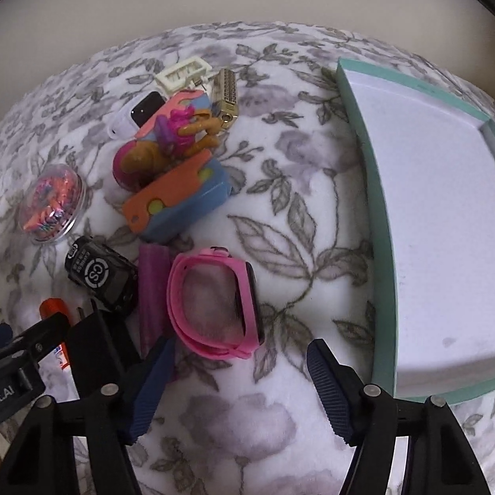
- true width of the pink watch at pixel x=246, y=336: 49 mm.
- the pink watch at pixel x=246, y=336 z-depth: 118 mm.
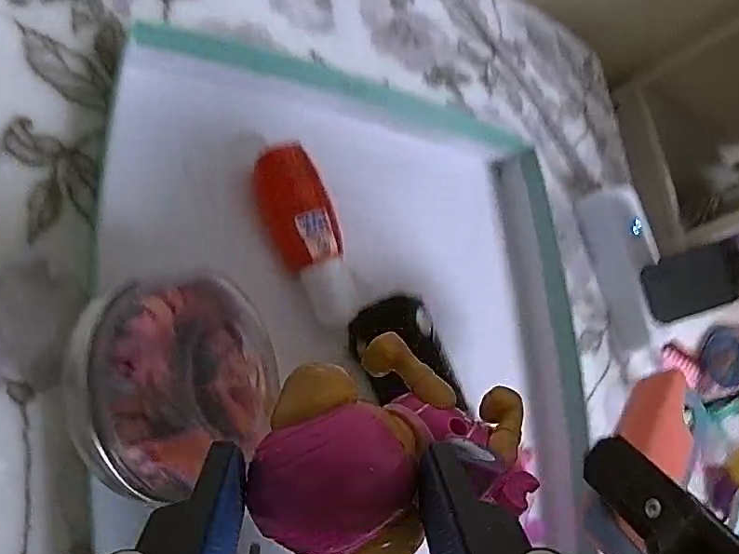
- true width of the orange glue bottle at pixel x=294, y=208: 27 mm.
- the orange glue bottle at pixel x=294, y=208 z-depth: 223 mm.
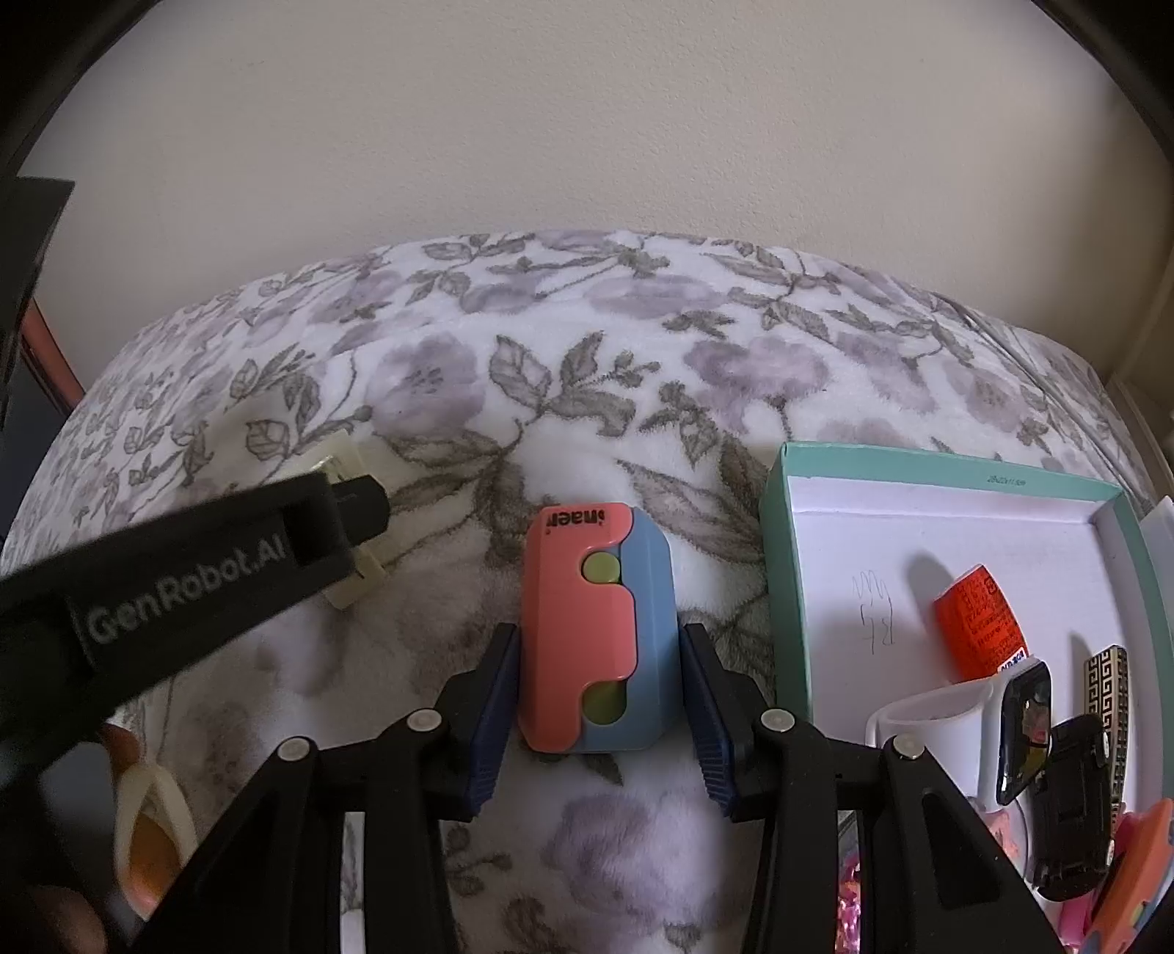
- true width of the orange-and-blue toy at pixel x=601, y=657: 40 mm.
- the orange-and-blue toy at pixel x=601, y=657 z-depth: 106 mm.
